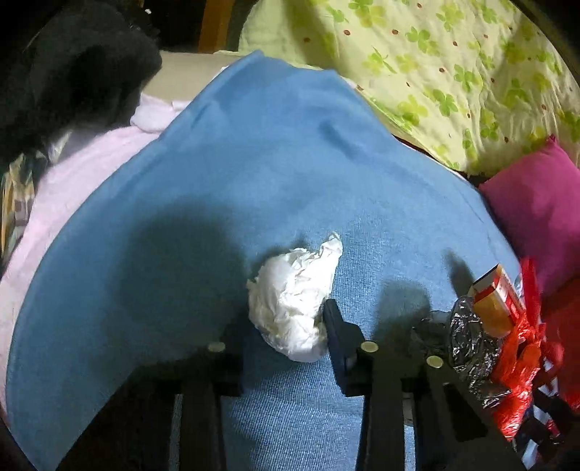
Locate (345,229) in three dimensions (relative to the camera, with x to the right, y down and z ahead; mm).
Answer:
(50, -17, 193)

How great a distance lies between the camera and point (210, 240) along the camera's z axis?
15.4 centimetres

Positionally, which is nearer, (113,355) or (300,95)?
(113,355)

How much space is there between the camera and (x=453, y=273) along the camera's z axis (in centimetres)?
19.6

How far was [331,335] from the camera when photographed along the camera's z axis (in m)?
0.09

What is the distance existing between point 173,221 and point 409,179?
1.028ft

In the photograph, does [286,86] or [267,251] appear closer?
[267,251]

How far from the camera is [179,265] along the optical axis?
0.450ft

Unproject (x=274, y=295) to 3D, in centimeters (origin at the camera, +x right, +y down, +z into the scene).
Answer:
(-0.7, 2.3, 10.5)

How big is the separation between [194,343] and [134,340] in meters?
0.04

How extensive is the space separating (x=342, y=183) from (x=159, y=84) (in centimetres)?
39.5

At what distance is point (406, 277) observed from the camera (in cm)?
17.8

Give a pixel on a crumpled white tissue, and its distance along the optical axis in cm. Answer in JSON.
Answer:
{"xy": [294, 301], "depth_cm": 10.5}

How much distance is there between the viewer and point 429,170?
351 mm

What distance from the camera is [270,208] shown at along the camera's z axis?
0.611 feet

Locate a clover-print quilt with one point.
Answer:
(453,73)

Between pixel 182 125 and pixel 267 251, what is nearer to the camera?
pixel 267 251

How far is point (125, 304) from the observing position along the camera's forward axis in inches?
4.35

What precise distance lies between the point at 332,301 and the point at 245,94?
31.5cm

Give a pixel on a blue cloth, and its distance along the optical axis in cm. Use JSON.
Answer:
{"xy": [254, 174], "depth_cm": 20.9}
